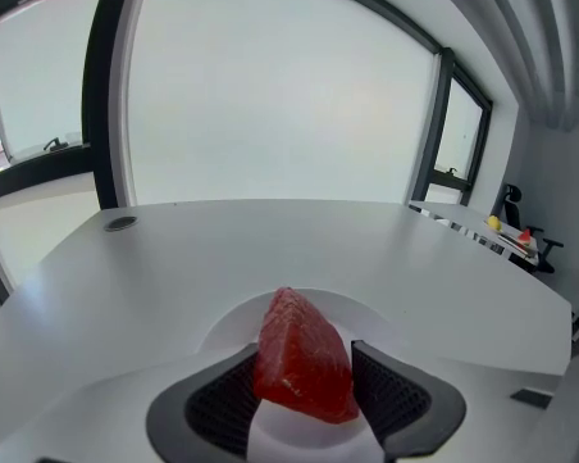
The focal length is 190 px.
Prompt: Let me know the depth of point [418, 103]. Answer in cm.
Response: 91.2 centimeters

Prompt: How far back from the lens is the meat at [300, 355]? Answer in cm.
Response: 5.7 centimeters

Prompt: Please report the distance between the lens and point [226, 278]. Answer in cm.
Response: 21.2 centimeters

